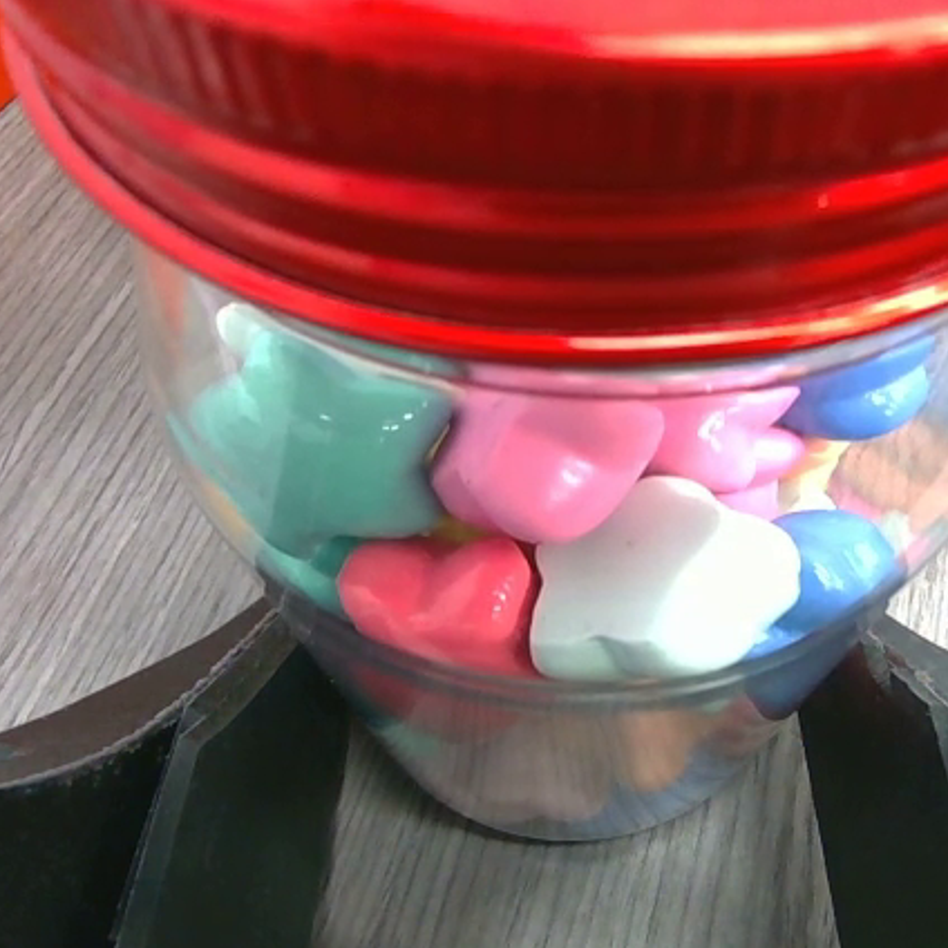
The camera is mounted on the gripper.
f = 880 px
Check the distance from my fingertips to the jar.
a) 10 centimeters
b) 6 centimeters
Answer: a
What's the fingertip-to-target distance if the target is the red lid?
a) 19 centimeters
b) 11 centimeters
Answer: b
